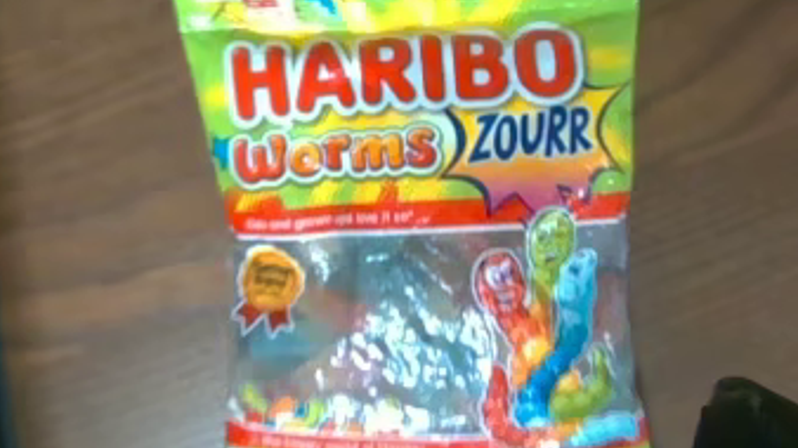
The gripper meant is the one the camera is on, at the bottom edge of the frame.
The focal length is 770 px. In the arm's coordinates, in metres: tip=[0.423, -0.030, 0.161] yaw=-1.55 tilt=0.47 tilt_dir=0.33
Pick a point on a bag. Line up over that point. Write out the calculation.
Bag: pixel (414, 69)
Where the gripper would land: (394, 282)
Gap right in the image ≈ 0.005 m
Gap up in the image ≈ 0.064 m
Image right, in the arm's axes = (cos(yaw), sin(yaw)) = (cos(-1.55), sin(-1.55)) = (0.021, -1.000)
Image up, in the arm's axes = (-sin(yaw), cos(yaw)) = (1.000, 0.021)
Move = gap right * image right + gap up * image up = 0.005 * (0.021, -1.000) + 0.064 * (1.000, 0.021) = (0.064, -0.004) m
Target = tip + move = (0.423, -0.030) + (0.064, -0.004) = (0.487, -0.034) m
Distance to move = sqrt(0.064^2 + (-0.004)^2) = 0.064 m
Already lined up (within 0.02 m)? 0.064 >= 0.02, so no
